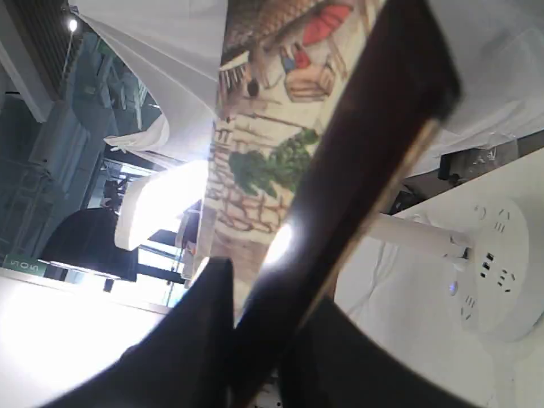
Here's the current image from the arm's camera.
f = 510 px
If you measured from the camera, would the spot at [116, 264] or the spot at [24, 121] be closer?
spot at [116, 264]
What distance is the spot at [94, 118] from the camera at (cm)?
621
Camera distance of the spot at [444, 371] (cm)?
60
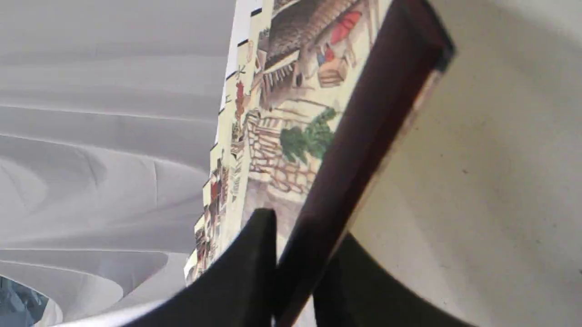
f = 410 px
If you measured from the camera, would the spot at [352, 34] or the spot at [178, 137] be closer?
spot at [352, 34]
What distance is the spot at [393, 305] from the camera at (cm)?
7
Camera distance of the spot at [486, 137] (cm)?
13
